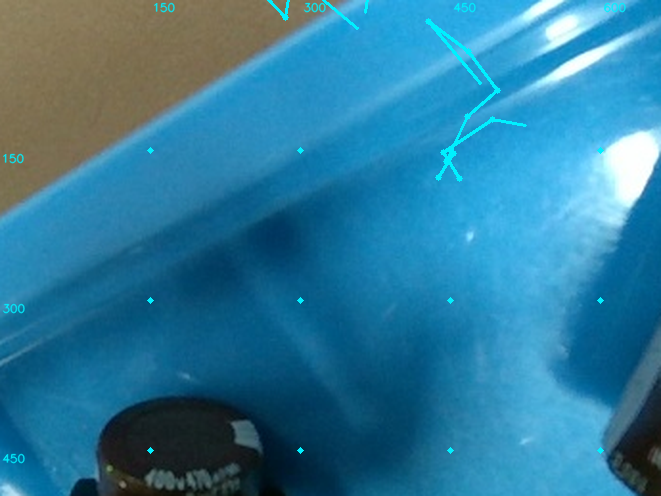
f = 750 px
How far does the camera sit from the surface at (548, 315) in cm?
About 13.3 cm
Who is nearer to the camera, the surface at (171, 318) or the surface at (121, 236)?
The surface at (121, 236)
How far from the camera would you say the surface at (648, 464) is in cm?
About 11.4 cm
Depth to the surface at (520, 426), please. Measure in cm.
About 14.0 cm
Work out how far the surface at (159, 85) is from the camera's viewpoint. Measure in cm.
About 12.7 cm
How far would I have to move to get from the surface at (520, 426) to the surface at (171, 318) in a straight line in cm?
About 6.8 cm
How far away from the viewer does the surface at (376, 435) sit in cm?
About 14.4 cm
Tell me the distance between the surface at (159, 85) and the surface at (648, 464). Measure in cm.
About 9.7 cm
